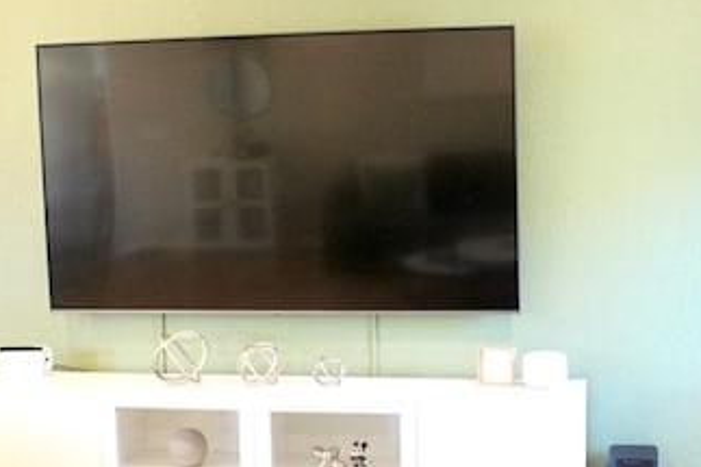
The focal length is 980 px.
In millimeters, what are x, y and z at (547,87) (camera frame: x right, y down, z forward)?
(713, -525, 3475)

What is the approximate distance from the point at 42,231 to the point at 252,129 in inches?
39.3

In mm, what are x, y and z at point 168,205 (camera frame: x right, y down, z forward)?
(-662, -105, 3676)

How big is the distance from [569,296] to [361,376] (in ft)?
2.71

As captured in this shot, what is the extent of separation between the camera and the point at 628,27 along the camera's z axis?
3414 mm

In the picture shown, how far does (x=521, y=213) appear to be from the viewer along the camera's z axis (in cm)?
352

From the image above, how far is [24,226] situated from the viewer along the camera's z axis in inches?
156

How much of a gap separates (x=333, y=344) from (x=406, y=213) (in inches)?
23.9

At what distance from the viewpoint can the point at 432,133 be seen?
3.39 metres

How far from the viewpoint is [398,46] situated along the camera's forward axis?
11.2 feet

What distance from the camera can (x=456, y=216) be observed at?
340cm

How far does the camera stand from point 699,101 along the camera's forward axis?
3.38 meters

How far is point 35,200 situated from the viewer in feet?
13.0

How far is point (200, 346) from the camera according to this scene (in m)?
3.84

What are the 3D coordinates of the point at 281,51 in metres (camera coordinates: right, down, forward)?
(-0.24, -0.65, 3.51)

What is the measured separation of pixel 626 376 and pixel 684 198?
0.68m

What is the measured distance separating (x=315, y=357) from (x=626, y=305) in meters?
1.17

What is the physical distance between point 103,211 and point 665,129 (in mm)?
2082
